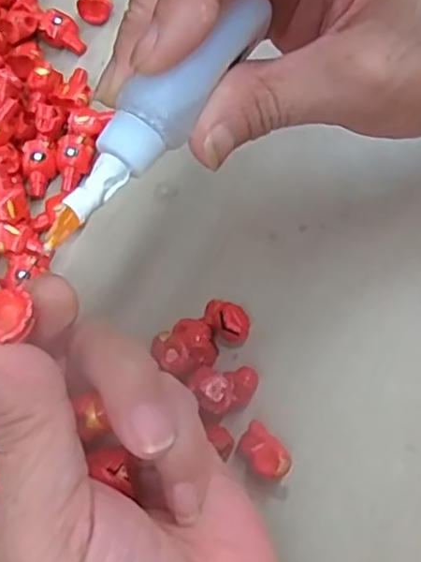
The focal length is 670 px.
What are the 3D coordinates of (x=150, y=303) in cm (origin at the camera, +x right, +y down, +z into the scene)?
(-2.5, 0.9, 27.5)

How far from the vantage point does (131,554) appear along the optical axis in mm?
169

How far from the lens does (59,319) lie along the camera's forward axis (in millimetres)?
188

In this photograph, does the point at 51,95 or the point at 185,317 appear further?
the point at 51,95

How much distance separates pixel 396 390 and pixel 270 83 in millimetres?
141

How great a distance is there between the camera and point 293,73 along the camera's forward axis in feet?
0.605

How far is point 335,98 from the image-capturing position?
0.603 feet

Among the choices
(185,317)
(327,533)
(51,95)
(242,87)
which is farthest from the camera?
(51,95)

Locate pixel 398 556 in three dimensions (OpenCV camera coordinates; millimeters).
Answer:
(67, 98, 247)

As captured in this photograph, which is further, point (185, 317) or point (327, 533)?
point (185, 317)

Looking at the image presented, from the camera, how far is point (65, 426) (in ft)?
0.573

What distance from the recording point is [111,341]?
195 mm

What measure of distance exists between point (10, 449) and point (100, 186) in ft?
0.231

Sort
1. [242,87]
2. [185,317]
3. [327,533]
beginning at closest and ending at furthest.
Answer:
1. [242,87]
2. [327,533]
3. [185,317]

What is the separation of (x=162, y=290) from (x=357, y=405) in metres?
0.090

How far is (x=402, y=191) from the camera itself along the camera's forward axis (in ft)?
0.953

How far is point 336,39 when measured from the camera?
0.180m

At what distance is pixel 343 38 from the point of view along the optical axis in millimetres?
180

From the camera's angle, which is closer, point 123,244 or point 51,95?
point 123,244

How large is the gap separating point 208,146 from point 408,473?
152 millimetres

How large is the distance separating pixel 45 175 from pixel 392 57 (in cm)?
17.4

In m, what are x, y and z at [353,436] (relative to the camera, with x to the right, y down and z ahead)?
(0.055, 0.059, 0.263)

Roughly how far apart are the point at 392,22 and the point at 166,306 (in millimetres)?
144
